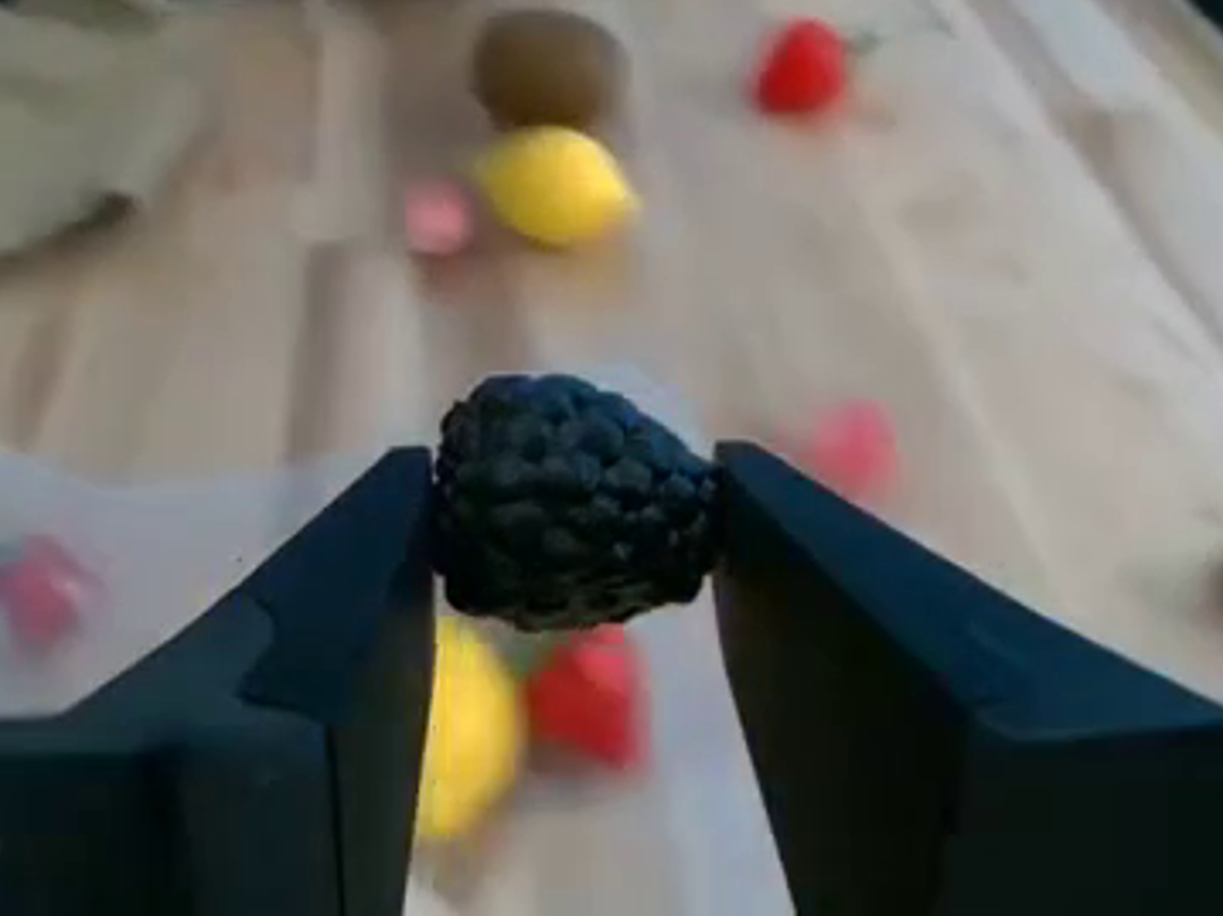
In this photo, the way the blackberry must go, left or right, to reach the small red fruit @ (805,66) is right.
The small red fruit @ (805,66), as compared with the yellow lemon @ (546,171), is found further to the right in the image.
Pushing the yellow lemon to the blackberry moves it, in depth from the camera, closer
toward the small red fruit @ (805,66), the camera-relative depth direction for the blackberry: farther
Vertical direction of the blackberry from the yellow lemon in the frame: down
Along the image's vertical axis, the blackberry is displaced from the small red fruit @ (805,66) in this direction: down.
